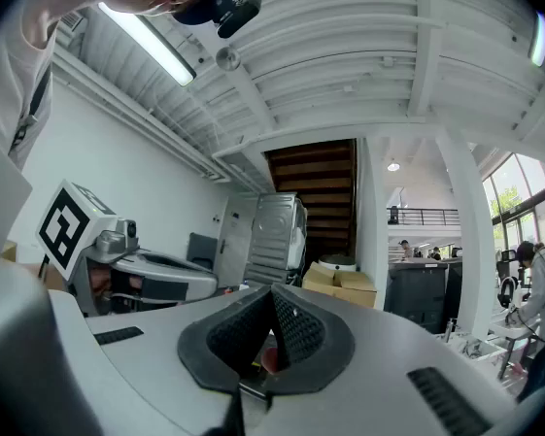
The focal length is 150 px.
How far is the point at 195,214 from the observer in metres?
2.49

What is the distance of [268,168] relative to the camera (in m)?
2.25

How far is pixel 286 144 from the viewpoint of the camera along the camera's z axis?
5.705 feet

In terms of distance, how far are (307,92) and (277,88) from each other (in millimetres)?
321

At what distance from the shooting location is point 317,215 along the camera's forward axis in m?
2.52

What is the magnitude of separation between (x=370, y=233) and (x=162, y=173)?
292.0 cm

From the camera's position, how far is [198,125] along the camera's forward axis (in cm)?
183.0

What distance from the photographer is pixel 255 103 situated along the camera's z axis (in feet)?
4.33

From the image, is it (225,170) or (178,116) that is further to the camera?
(225,170)

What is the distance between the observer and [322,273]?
143.0 centimetres

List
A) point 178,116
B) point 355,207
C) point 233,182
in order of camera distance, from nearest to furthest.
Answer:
1. point 178,116
2. point 355,207
3. point 233,182

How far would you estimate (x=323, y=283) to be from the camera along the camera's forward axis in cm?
118.9

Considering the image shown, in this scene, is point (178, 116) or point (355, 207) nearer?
point (178, 116)

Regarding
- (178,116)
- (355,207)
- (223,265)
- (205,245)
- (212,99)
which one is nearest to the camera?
(212,99)

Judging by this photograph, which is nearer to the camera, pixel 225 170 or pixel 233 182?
pixel 225 170

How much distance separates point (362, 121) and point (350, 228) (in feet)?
5.94

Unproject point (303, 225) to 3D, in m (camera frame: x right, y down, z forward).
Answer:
(0.384, 0.097, 1.779)

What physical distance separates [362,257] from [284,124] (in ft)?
6.54

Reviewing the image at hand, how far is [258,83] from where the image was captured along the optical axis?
1.20 m

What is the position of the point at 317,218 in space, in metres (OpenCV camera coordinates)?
(0.855, 0.020, 2.733)

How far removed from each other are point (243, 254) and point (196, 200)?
1.86 meters

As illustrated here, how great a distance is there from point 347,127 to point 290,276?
1676 millimetres

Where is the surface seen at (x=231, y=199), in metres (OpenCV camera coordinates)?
(-0.962, -0.435, 3.353)
